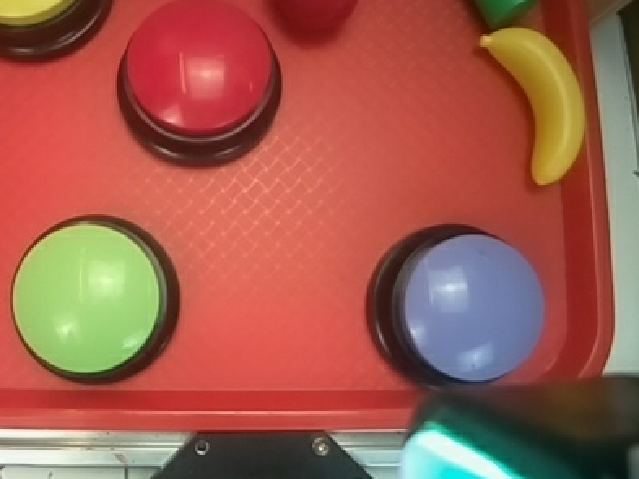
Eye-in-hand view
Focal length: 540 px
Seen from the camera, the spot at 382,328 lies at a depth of 281 mm.
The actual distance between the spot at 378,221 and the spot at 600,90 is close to 164 mm.
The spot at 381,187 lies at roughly 307 mm from the camera.
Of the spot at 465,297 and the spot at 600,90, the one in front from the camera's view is the spot at 465,297.
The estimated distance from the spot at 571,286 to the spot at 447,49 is 151 mm.
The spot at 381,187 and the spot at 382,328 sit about 78 mm from each other.
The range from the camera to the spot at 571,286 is 322 mm.
